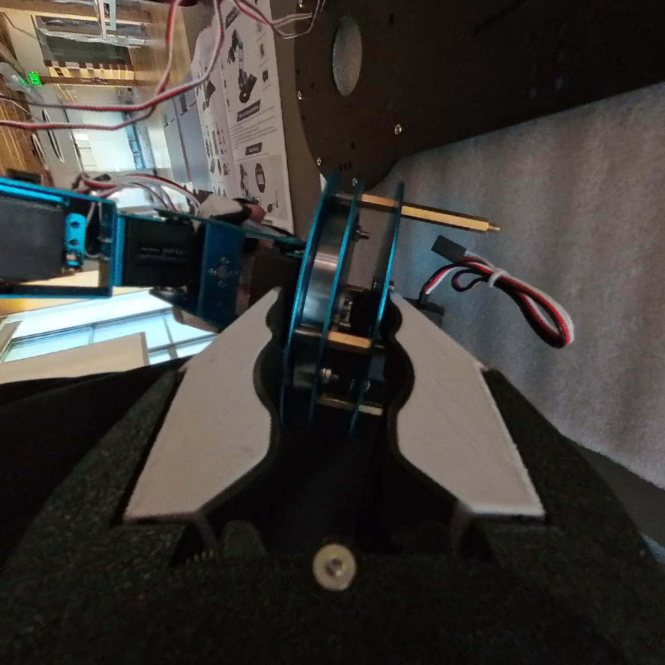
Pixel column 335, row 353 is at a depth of 5.0 in.
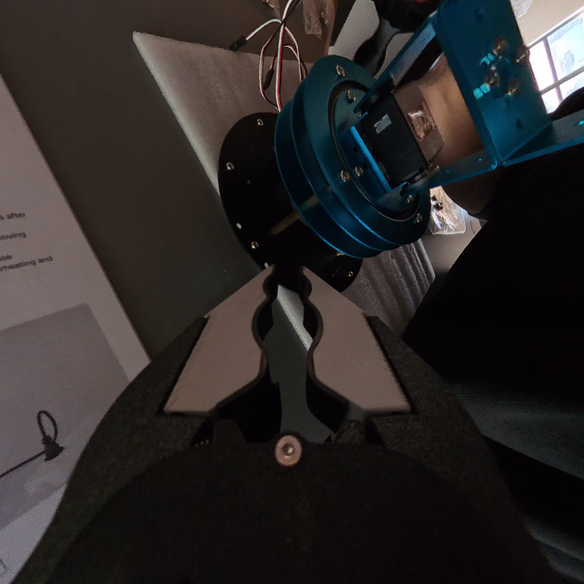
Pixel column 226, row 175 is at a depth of 6.4 in.
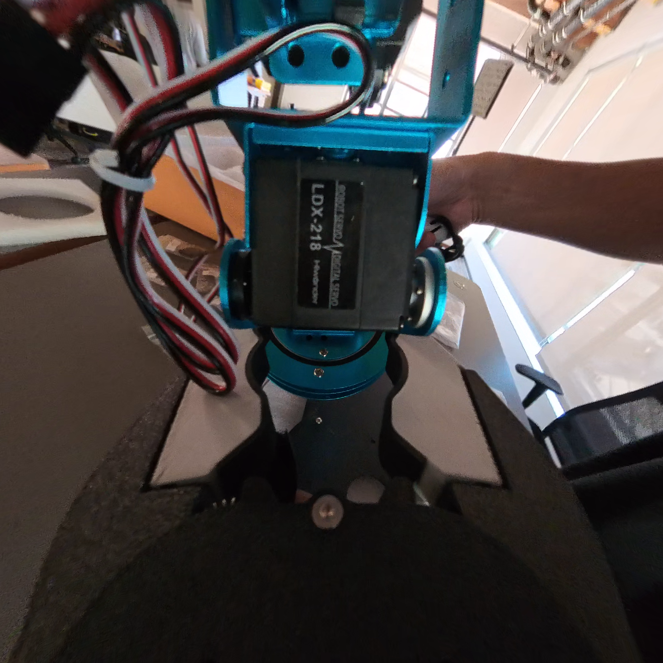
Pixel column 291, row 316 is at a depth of 3.2 in.
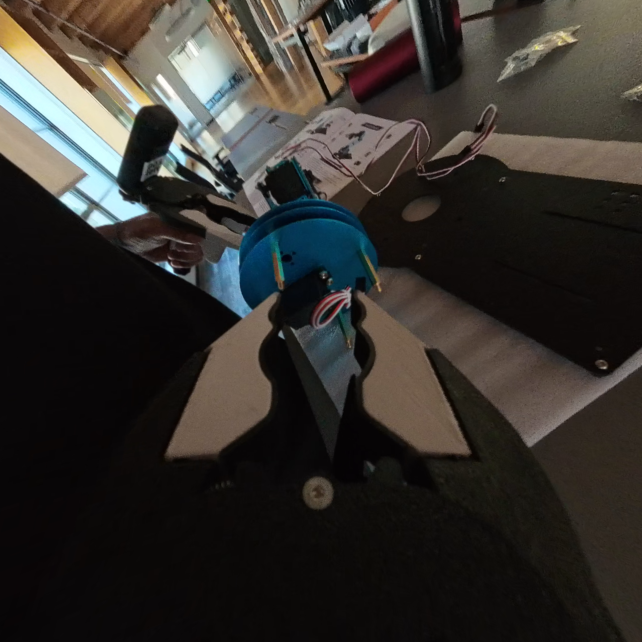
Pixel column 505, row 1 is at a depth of 18.6 in.
